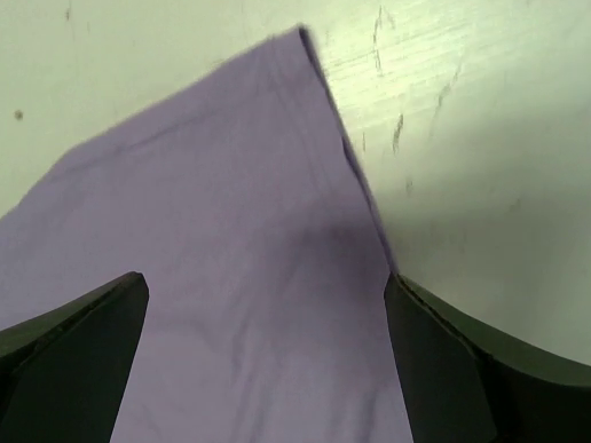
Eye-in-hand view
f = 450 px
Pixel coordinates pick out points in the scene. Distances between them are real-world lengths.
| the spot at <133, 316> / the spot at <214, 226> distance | 11.9cm |
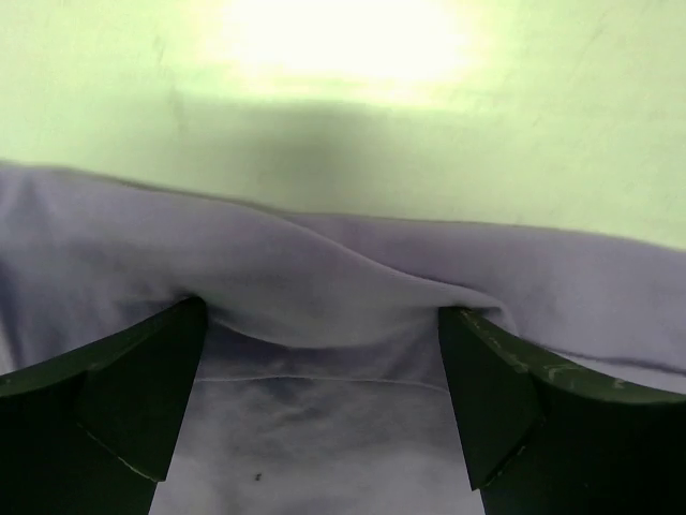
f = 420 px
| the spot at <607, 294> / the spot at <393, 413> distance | 8.7cm |
